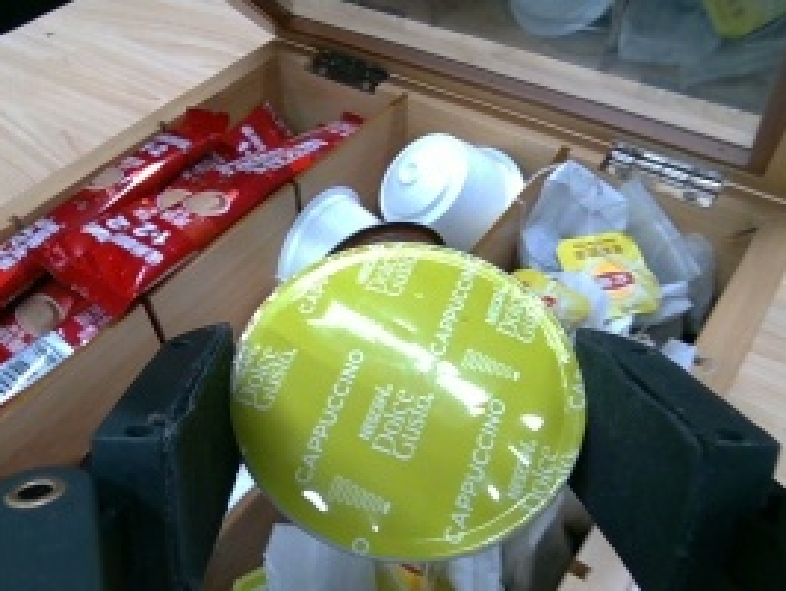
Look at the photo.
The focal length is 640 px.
### How wide do my fingers need to spread to hold the green Dolce Gusto cappuccino capsule? In mm, please.
47 mm

